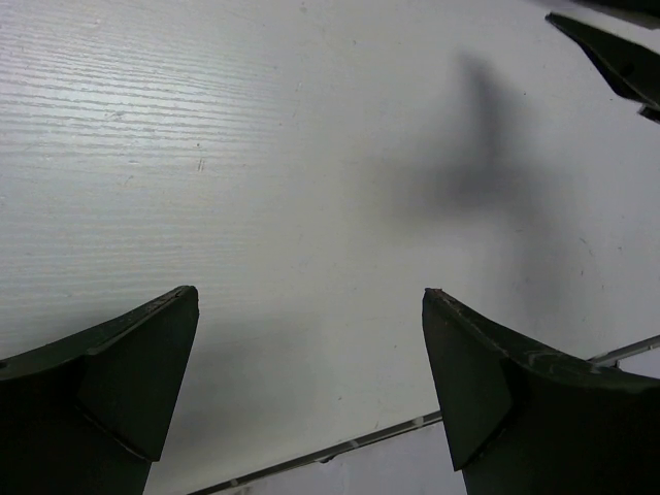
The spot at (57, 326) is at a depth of 20.7 centimetres.
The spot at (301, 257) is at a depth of 27.3 centimetres.
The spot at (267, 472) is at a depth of 27.5 centimetres.
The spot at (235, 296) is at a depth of 25.3 centimetres.
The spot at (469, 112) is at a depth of 33.9 centimetres.
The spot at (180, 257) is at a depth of 23.4 centimetres.
